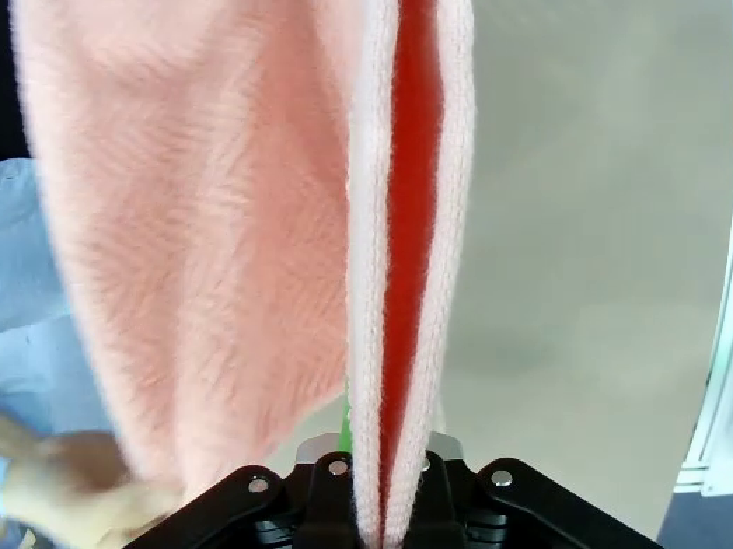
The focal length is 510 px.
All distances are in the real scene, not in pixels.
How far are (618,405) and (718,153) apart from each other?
28.2cm

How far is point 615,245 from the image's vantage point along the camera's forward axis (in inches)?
17.66

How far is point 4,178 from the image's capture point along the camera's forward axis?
12.63 inches

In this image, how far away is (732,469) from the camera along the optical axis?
60.2 cm

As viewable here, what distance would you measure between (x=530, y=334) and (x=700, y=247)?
7.82 inches

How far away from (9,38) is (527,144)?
0.455 metres

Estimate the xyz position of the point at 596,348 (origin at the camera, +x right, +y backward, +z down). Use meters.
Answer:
(0.231, -0.474, 0.075)

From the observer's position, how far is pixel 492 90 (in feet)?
1.430

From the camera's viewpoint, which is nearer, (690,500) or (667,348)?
(667,348)

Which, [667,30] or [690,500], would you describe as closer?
[667,30]

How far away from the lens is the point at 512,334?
1.592 feet

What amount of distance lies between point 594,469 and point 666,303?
0.672 feet

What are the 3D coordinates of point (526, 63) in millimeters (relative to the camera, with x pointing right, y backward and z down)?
(146, -424, -194)

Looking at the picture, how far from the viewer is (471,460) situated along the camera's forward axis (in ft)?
1.727

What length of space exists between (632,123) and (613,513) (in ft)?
1.459

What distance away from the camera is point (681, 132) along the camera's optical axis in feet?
1.348

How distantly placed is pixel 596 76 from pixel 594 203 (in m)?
0.122

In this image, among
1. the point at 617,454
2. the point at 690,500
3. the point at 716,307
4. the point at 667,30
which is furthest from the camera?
the point at 690,500

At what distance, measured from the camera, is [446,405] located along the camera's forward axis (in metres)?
0.514

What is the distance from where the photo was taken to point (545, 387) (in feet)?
1.615

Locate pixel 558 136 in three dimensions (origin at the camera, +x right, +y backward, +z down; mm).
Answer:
(177, -435, -127)

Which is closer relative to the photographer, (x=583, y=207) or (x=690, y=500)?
(x=583, y=207)

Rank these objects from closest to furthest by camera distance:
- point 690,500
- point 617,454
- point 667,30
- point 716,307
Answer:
point 667,30, point 716,307, point 617,454, point 690,500
